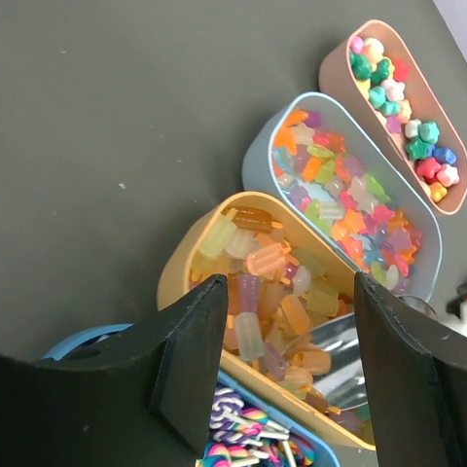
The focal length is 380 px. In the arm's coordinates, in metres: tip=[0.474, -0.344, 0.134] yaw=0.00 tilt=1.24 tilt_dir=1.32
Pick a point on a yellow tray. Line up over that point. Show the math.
Yellow tray: at (175, 276)
Where the gripper would land: (188, 306)
Offset right in the image: about -0.019 m
Offset up in the image: about 0.013 m
Image right, in the arm's axes = (cos(yaw), sin(yaw)) = (cos(0.00), sin(0.00)) = (1.000, 0.000)
Image up, in the arm's axes = (-sin(yaw), cos(yaw)) = (0.000, 1.000)
Move = offset right * image right + offset up * image up = -0.019 * (1.000, 0.000) + 0.013 * (0.000, 1.000) = (-0.019, 0.013) m
Target = tip + move = (0.474, -0.344) + (-0.019, 0.013) = (0.455, -0.331) m
Length of the move = sqrt((-0.019)^2 + 0.013^2) = 0.023 m
Lined up before moving (within 0.02 m)? 0.023 >= 0.02, so no
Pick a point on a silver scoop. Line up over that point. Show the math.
Silver scoop: at (341, 386)
Where the gripper would land: (188, 306)
Offset right in the image: about 0.099 m
Offset up in the image: about -0.049 m
Image right, in the arm's axes = (cos(yaw), sin(yaw)) = (cos(0.00), sin(0.00)) = (1.000, 0.000)
Image up, in the arm's axes = (-sin(yaw), cos(yaw)) = (0.000, 1.000)
Move = offset right * image right + offset up * image up = 0.099 * (1.000, 0.000) + (-0.049) * (0.000, 1.000) = (0.099, -0.049) m
Target = tip + move = (0.474, -0.344) + (0.099, -0.049) = (0.573, -0.393) m
Length of the move = sqrt(0.099^2 + (-0.049)^2) = 0.110 m
Lined up before moving (within 0.02 m)? 0.110 >= 0.02, so no
